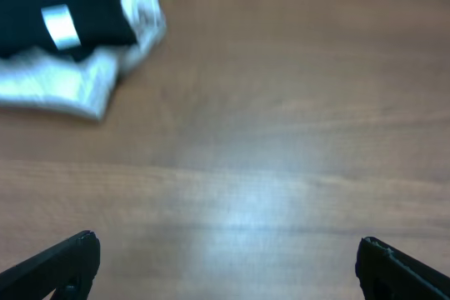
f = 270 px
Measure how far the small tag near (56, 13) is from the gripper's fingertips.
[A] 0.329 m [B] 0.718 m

[A] 0.329 m

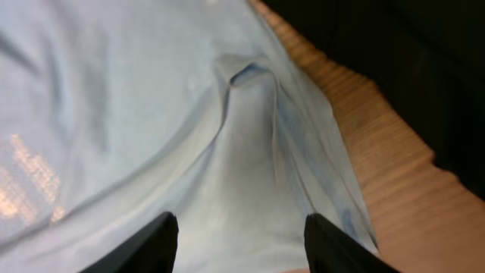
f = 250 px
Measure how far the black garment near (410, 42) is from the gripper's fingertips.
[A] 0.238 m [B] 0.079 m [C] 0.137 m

[C] 0.137 m

